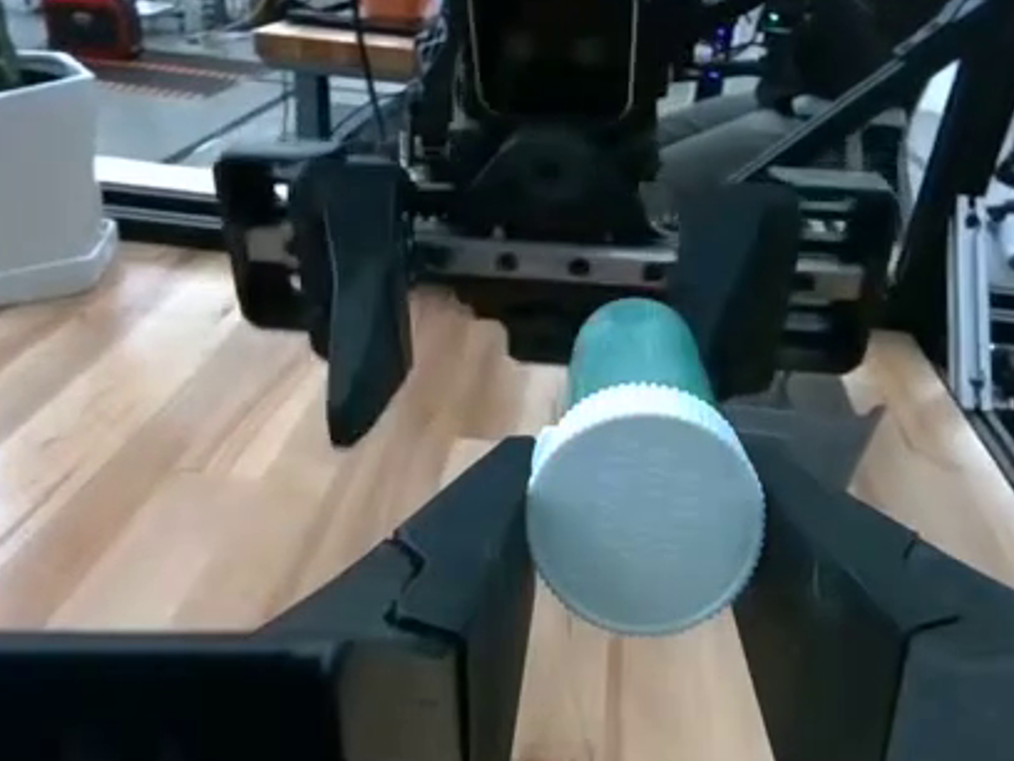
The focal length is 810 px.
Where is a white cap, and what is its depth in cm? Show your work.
Position in the image: (644, 496)
Endpoints: (644, 386), (644, 632)
Span in pixels = 632 - 386 = 246 px
Actual span: about 2.8 cm
Depth = focal length * actual span / span in pixels = 810 * 2.8 / 246 = 9.2 cm
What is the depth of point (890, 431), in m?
0.506
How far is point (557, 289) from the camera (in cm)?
21.0
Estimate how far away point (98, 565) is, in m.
0.346
